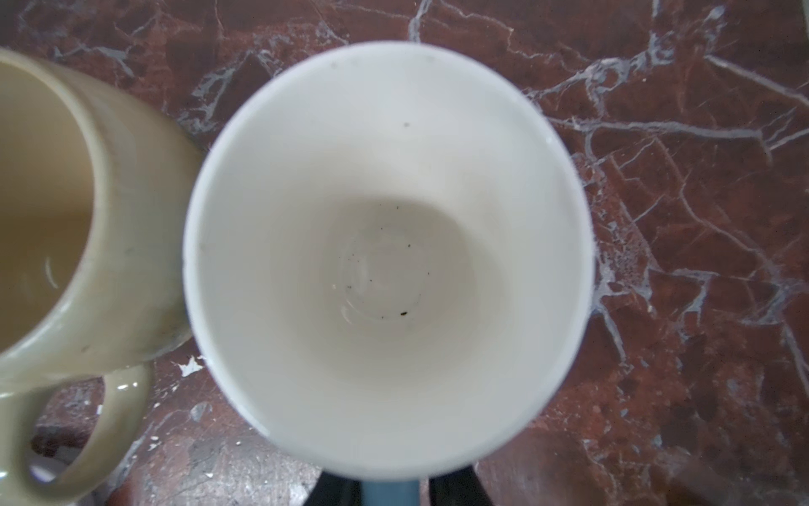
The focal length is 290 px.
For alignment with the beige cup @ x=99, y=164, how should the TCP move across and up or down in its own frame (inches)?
Shift 3.0 in left and 2.9 in up.
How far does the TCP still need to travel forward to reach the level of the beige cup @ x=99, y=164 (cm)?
The beige cup @ x=99, y=164 is 1.6 cm ahead.
